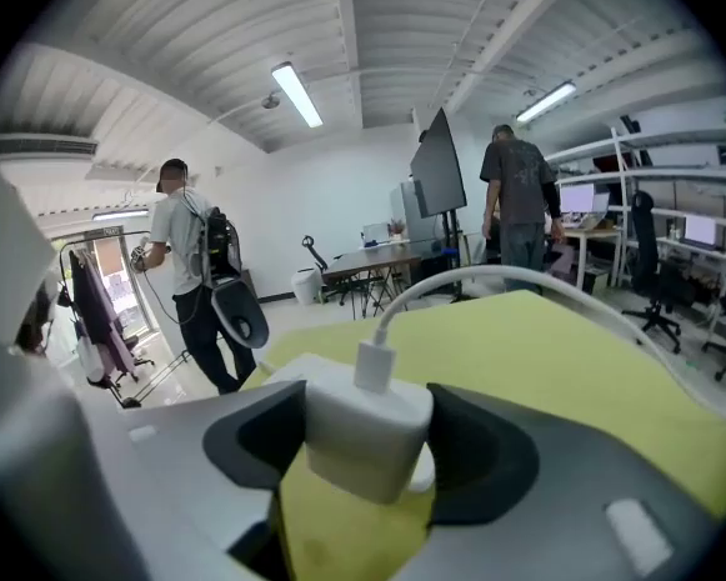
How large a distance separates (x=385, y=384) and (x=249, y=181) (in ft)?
13.255

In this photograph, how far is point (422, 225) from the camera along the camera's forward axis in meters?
2.448

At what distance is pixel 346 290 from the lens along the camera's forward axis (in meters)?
2.953

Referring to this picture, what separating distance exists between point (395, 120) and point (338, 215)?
1933 millimetres

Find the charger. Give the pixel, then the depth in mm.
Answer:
(365, 430), 64 mm

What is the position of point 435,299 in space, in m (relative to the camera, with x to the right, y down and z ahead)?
(0.878, 0.106, 2.187)

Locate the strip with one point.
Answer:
[311,370]

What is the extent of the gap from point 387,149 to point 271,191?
2.113 meters

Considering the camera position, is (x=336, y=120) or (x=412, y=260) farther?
(x=336, y=120)

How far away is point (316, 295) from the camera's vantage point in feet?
10.298

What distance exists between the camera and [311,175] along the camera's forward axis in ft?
9.323

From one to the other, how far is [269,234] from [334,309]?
1910 millimetres

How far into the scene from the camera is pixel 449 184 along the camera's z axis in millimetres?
1197

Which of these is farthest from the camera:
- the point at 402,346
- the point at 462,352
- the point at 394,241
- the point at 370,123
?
the point at 370,123

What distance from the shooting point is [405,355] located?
0.266 meters

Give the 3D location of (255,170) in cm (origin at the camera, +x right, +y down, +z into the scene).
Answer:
(-194.9, -215.8, 281.6)

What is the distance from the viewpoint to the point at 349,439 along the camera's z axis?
0.065 metres

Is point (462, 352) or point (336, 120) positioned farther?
point (336, 120)

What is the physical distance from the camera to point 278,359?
1.049 ft
